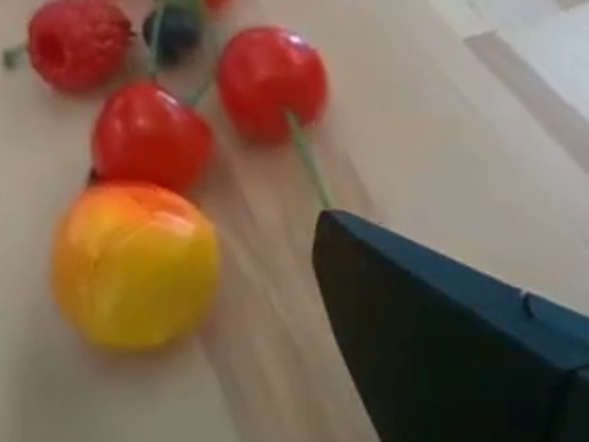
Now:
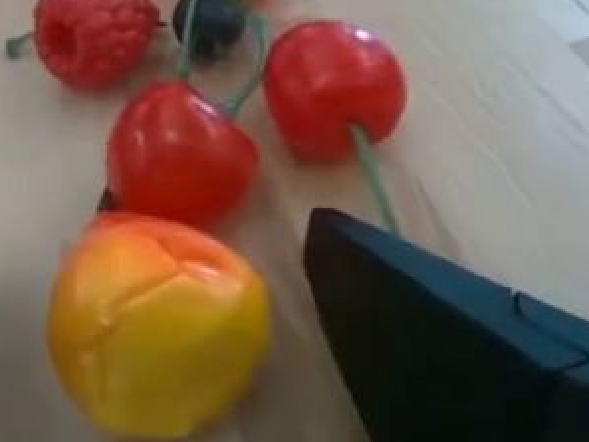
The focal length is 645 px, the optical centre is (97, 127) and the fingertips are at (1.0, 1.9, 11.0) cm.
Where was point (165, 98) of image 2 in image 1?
[137, 93]
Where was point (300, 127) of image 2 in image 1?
[246, 114]
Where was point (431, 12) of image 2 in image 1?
[355, 17]
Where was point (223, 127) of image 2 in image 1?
[184, 114]
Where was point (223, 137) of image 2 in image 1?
[184, 122]
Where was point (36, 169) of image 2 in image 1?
[33, 156]
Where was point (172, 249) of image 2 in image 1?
[145, 204]
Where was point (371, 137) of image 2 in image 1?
[302, 121]
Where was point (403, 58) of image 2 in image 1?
[332, 56]
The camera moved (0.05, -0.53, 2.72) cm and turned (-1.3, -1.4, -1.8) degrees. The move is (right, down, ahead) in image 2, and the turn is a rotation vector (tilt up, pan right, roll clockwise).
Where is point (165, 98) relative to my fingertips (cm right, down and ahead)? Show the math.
In image 1: (137, 93)
Lens distortion: small
Corrected for the turn = (137, 93) rotated by (1.3, 1.4, 1.8) degrees = (154, 80)
Parallax in y = 80 − 98 = -18 px
Pixels from centre = 80 − 127 = -47 px
Depth = (focal length × move down − pixels from centre × move ahead) ÷ parallax = (645 × (-0.53) − (-47) × 2.72) ÷ (-18) = (-341.85 − (-127.84)) ÷ (-18) = -214.01 ÷ (-18) = 11.9 cm
Right of the camera = (x − centre x) × depth ÷ focal length = (165 − 97) × 11.9 ÷ 645 = 1.3 cm
Down from the camera = (y − centre y) × depth ÷ focal length = (98 − 127) × 11.9 ÷ 645 = -0.5 cm
Offset = (right, down, depth) − fingertips = (1.3, -0.5, 11.9) − (1.0, 1.9, 11.0) = (0.3, -2.4, 0.9) cm
Is that point where the fingertips would close? no
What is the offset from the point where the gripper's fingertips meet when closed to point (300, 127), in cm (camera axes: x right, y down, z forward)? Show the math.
In image 1: (246, 114)
Lens distortion: small
Corrected for the turn = (246, 114) rotated by (1.3, 1.4, 1.8) degrees = (263, 104)
Parallax in x = 263 − 300 = -37 px
Pixels from centre = 263 − 97 = 166 px
Depth = (focal length × move right − pixels from centre × move ahead) ÷ parallax = (645 × 0.05 − 166 × 2.72) ÷ (-37) = (32.25 − 451.52) ÷ (-37) = -419.27 ÷ (-37) = 11.3 cm
Right of the camera = (x − centre x) × depth ÷ focal length = (300 − 97) × 11.3 ÷ 645 = 3.6 cm
Down from the camera = (y − centre y) × depth ÷ focal length = (127 − 127) × 11.3 ÷ 645 = 0.0 cm
Offset = (right, down, depth) − fingertips = (3.6, 0.0, 11.3) − (1.0, 1.9, 11.0) = (2.6, -1.9, 0.3) cm
Is that point where the fingertips would close? maybe
